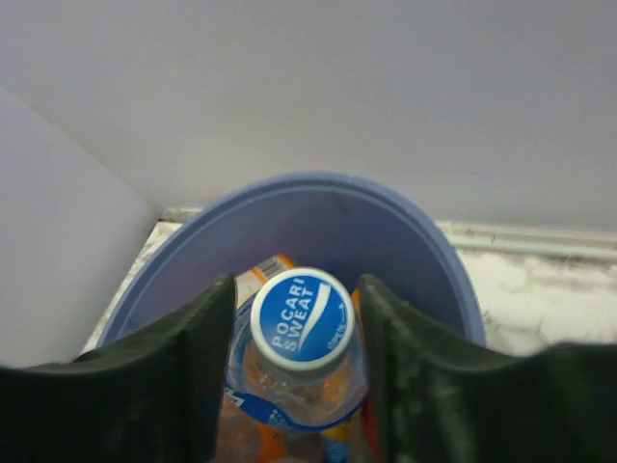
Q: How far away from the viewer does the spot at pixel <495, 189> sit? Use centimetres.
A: 43.2 centimetres.
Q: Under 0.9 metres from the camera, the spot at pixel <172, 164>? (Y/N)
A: Y
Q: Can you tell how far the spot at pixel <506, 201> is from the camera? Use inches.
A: Estimated at 17.3 inches.
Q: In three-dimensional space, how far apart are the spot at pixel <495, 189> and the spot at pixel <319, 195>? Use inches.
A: They're about 10.5 inches apart.
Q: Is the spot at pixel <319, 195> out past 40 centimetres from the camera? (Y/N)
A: N
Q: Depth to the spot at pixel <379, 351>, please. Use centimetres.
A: Somewhere near 10.1 centimetres.
